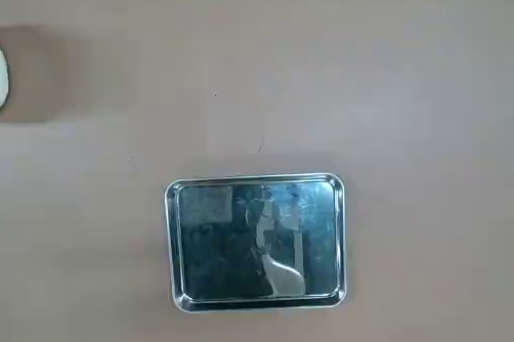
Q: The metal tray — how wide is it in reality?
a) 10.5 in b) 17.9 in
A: a)
